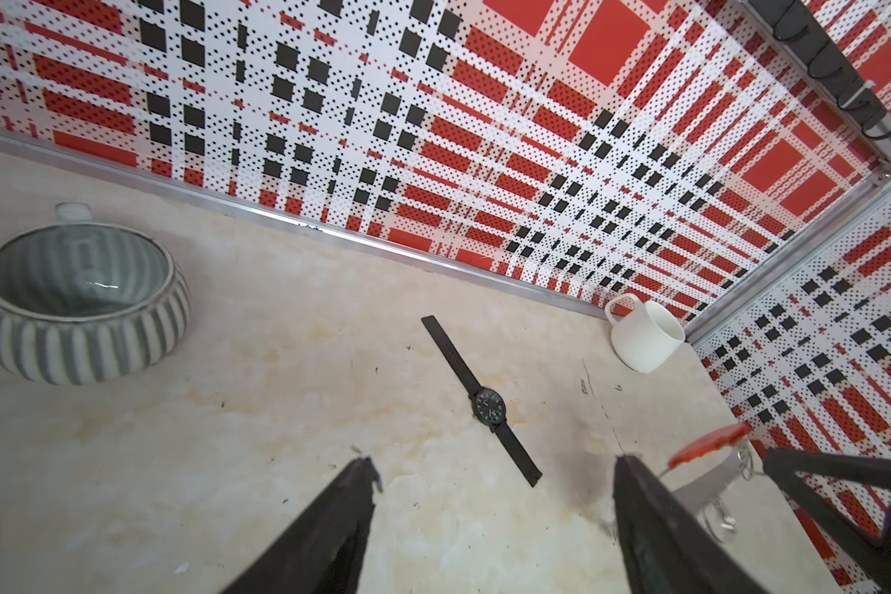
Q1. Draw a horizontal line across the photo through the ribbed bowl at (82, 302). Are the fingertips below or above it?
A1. below

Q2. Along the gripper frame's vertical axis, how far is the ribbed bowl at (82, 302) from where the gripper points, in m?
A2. down: 0.046

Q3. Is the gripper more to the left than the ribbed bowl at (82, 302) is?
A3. no

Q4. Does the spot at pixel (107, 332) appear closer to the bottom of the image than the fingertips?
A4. no

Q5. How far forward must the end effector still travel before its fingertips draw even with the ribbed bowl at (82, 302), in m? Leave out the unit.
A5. 0.162

